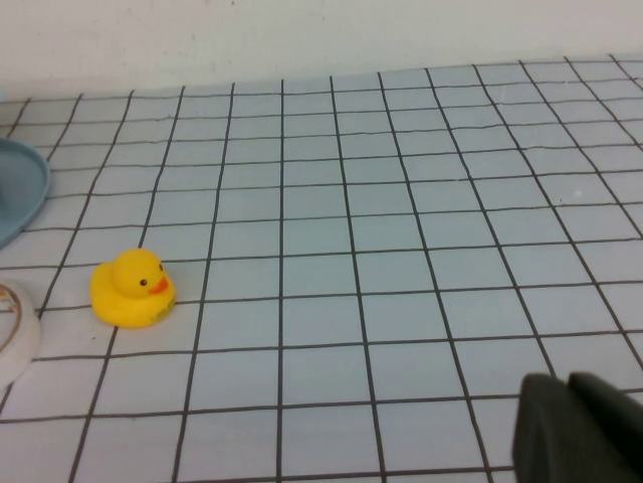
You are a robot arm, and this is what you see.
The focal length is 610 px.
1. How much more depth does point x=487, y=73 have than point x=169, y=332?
10.0 inches
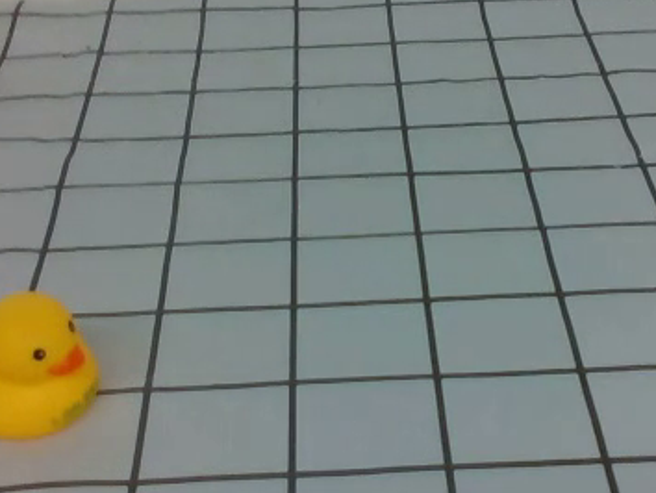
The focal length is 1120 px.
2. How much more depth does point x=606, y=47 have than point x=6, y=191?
3.3 inches
